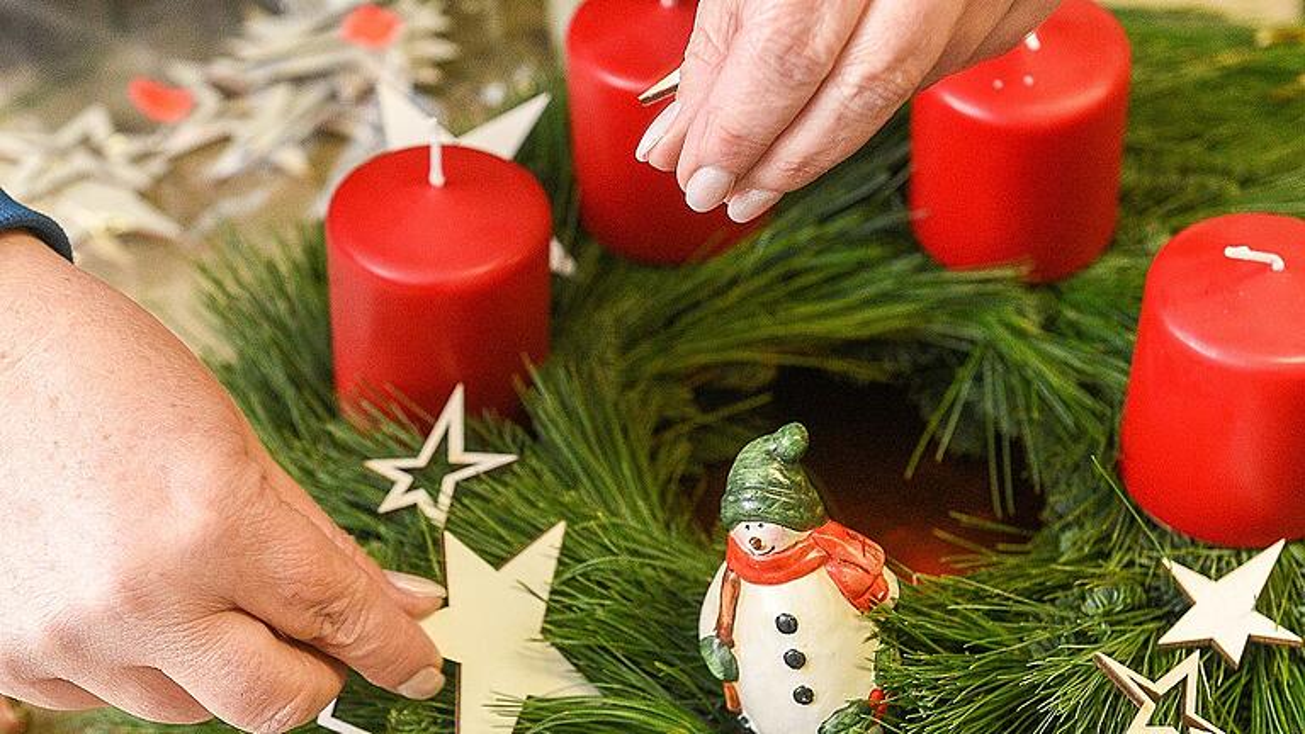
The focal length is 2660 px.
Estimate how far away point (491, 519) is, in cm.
70.4
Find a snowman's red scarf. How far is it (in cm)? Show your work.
Pixel: (818, 554)
Edges: (726, 556), (882, 570)
Size in pixels = √((882 − 726)² + (570 − 556)²) = 157 px
Actual size ≈ 3.7 cm
Depth = focal length × actual size / size in pixels = 2660 × 3.7 / 157 = 62.7 cm
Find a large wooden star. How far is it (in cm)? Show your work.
Pixel: (1227, 609)
Edges: (1161, 638), (1268, 580)
Size in pixels = √((1268 − 1161)² + (638 − 580)²) = 122 px
Actual size ≈ 3.0 cm
Depth = focal length × actual size / size in pixels = 2660 × 3.0 / 122 = 65.4 cm
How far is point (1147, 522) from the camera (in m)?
0.70
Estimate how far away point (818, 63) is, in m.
0.58
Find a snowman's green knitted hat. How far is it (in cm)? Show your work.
Pixel: (772, 483)
Edges: (760, 520), (794, 423)
Size in pixels = √((794 − 760)² + (520 − 423)²) = 103 px
Actual size ≈ 2.3 cm
Depth = focal length × actual size / size in pixels = 2660 × 2.3 / 103 = 59.4 cm
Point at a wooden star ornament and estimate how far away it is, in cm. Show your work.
Pixel: (423, 457)
Edges: (381, 513), (464, 437)
Size in pixels = √((464 − 381)² + (513 − 437)²) = 113 px
Actual size ≈ 3.0 cm
Depth = focal length × actual size / size in pixels = 2660 × 3.0 / 113 = 70.6 cm
